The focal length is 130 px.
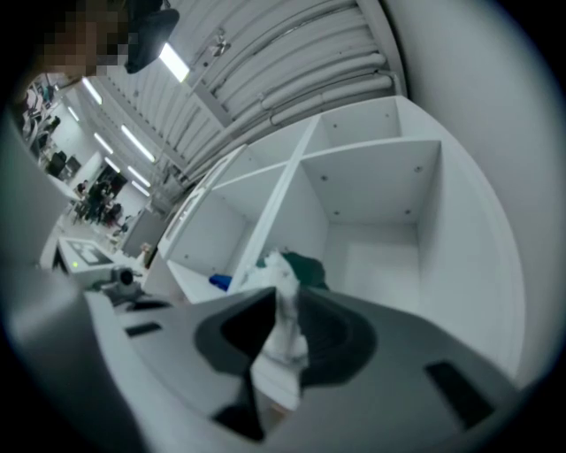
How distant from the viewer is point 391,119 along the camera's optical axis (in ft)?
0.96

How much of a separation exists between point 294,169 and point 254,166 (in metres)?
0.50

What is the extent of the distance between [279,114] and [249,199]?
3.128ft

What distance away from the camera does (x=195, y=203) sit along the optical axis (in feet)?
1.46

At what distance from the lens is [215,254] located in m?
0.51

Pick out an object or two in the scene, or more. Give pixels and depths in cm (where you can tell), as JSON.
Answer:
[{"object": "white shelf", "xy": [372, 204], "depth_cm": 28.1}, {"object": "white wrap", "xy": [286, 318]}]

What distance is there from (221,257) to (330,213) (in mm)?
468

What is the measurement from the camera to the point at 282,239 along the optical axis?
0.682 ft

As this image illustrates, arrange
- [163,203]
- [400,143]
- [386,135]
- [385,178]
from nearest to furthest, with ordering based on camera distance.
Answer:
[400,143]
[385,178]
[386,135]
[163,203]

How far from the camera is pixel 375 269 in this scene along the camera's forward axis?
0.27m

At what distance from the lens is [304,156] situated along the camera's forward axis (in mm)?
253

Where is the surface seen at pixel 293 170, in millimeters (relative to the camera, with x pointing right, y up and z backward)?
(15, 102, -243)

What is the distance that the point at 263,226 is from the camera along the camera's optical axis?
0.20 meters

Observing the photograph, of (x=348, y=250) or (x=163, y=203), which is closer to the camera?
(x=348, y=250)

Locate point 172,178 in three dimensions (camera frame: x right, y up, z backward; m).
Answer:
(-2.868, 1.155, -2.686)

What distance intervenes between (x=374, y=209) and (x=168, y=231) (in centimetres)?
81.6

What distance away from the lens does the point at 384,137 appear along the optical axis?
1.160ft

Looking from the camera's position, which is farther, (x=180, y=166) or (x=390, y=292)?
(x=180, y=166)
